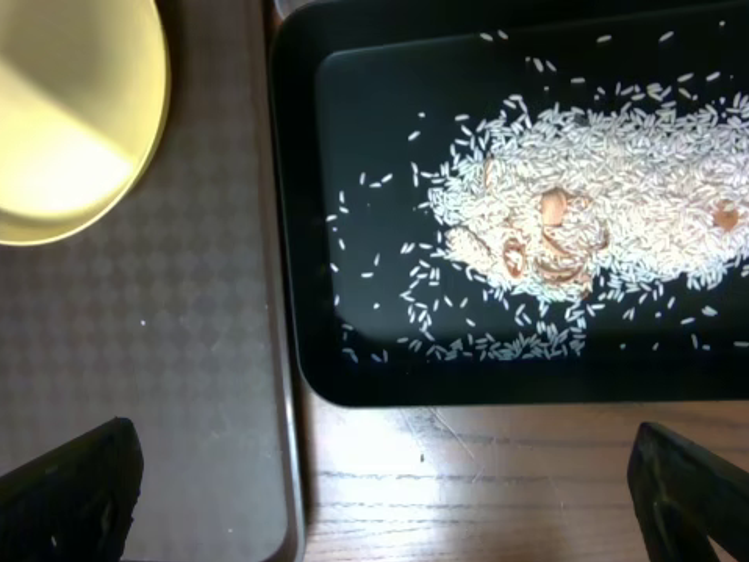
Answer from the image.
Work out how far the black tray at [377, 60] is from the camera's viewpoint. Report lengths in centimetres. 25.8 cm from the camera.
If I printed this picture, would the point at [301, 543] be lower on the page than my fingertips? Yes.
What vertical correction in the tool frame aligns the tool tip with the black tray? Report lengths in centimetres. Offset is 6.6 cm up.
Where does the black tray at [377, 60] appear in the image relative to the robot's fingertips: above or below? In the image, the black tray at [377, 60] is above the robot's fingertips.
